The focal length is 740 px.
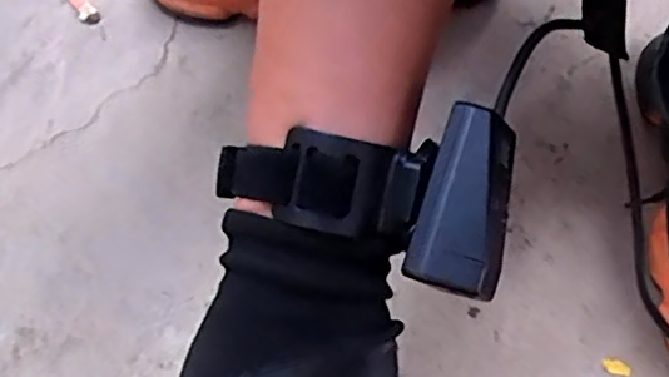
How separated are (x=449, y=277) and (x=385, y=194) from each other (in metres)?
0.039

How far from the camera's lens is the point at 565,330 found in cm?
43.4

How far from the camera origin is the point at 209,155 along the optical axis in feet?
1.632

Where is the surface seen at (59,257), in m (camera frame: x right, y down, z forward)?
(-0.165, 0.042, 0.469)

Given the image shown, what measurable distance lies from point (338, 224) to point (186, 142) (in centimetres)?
26.0

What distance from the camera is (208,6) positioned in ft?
1.836

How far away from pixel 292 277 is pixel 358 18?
0.097m

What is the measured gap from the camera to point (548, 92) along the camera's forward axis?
0.533m

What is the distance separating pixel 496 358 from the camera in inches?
16.89

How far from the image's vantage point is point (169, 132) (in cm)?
51.5

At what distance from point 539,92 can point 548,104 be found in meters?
0.012

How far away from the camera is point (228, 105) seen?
522 millimetres

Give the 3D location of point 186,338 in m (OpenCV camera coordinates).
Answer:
(-0.084, 0.087, 0.440)

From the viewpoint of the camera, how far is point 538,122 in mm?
520

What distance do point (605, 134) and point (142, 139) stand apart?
32.2cm

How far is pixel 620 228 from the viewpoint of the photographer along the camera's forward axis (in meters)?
0.467

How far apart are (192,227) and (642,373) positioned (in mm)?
282

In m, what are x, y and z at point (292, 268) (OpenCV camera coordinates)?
(-0.014, 0.029, 0.272)
